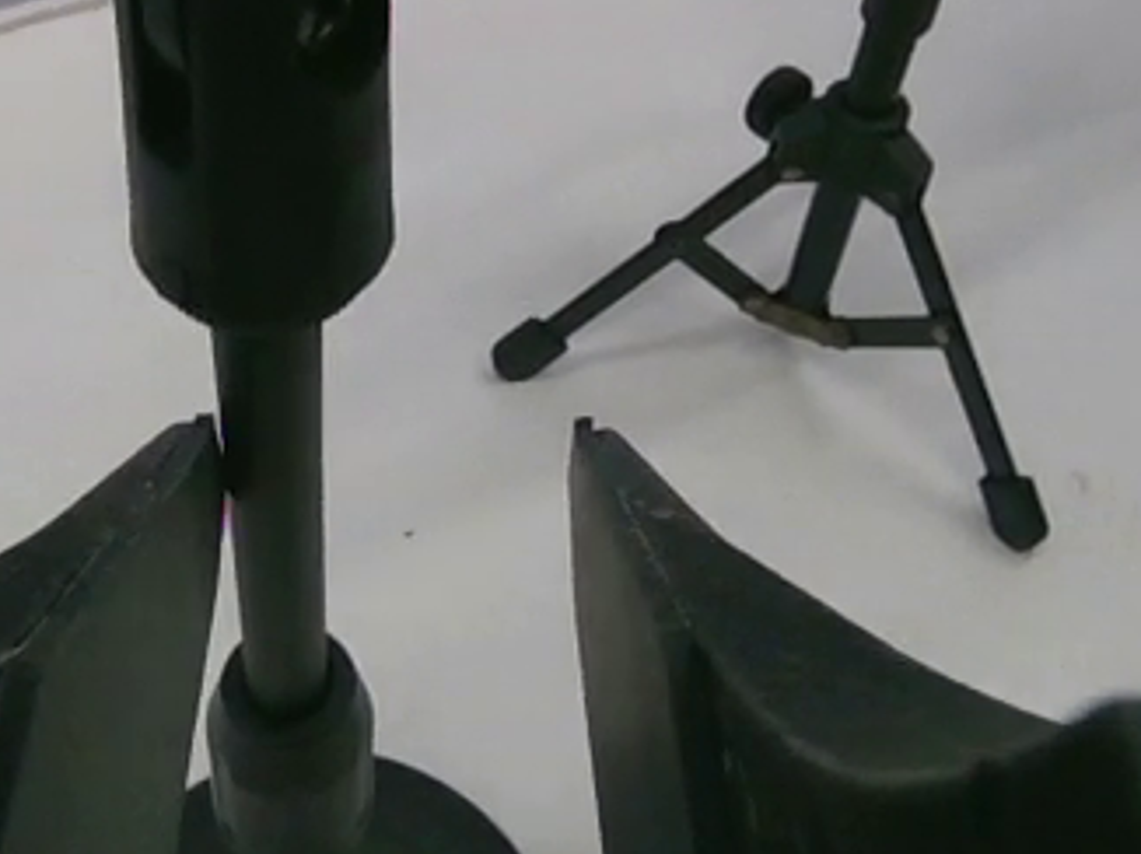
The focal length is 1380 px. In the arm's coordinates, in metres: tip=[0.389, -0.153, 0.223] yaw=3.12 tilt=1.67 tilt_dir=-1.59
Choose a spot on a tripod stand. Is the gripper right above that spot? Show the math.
Tripod stand: pixel (845, 138)
Spot straight below the gripper: (395, 465)
Error right in the picture ≈ 0.111 m
Error up in the picture ≈ 0.192 m
Picture right, in the arm's axes = (cos(yaw), sin(yaw)) = (cos(3.12), sin(3.12)) = (-1.000, 0.022)
Picture up, in the arm's axes = (-sin(yaw), cos(yaw)) = (-0.022, -1.000)
Move = error right * picture right + error up * picture up = 0.111 * (-1.000, 0.022) + 0.192 * (-0.022, -1.000) = (-0.115, -0.190) m
New position = tip + move = (0.389, -0.153) + (-0.115, -0.190) = (0.274, -0.343) m
Length of the move = sqrt((-0.115)^2 + (-0.190)^2) = 0.222 m
Lined up (within 0.02 m)? 0.222 >= 0.02, so no
